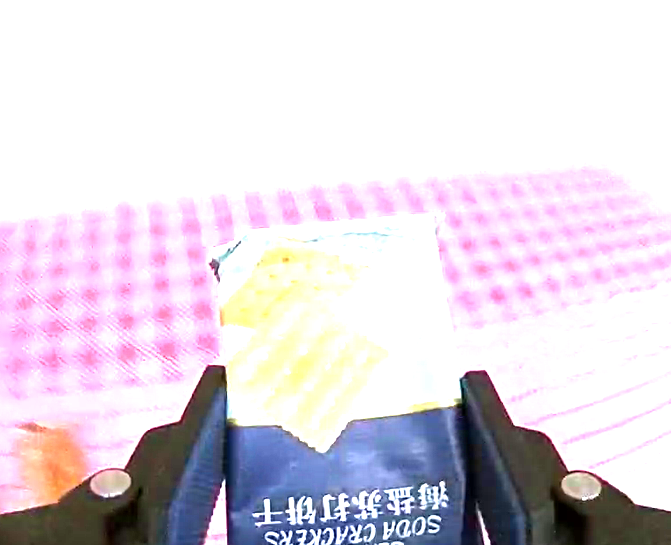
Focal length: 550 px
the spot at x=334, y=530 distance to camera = 0.099 m
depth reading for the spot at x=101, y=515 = 0.075 m
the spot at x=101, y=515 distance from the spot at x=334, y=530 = 0.046 m
